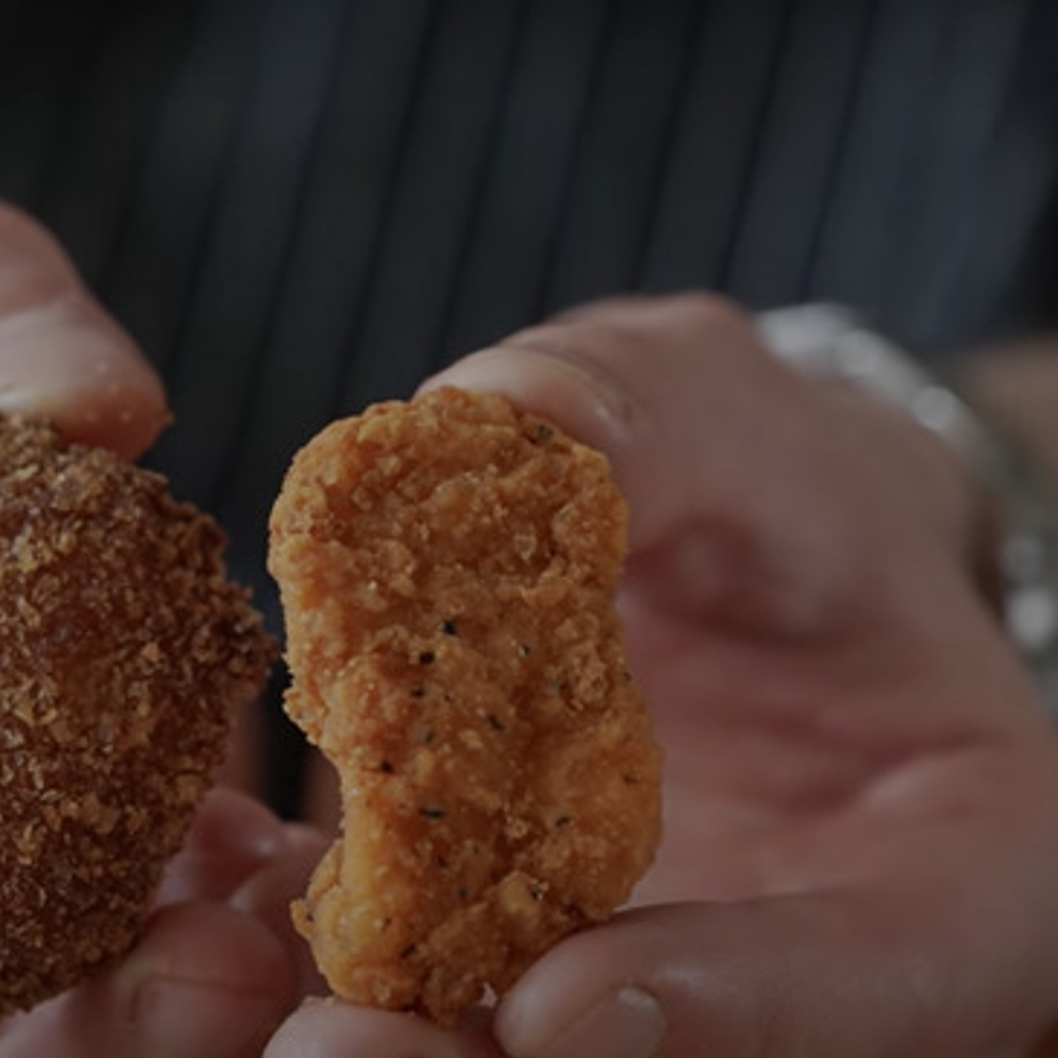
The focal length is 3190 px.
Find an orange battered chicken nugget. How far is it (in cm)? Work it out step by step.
Pixel: (462, 697)
Opposite edges: (444, 389), (479, 998)
Span in the image = √((479 - 444)² + (998 - 389)²) = 610 px
Physical span ≈ 5.1 cm
Distance from the camera = focal length · physical span / span in the image = 3190 · 5.1 / 610 = 26.7 cm
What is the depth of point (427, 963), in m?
0.265
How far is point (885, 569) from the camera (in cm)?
35.5
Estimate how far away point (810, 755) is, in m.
0.348
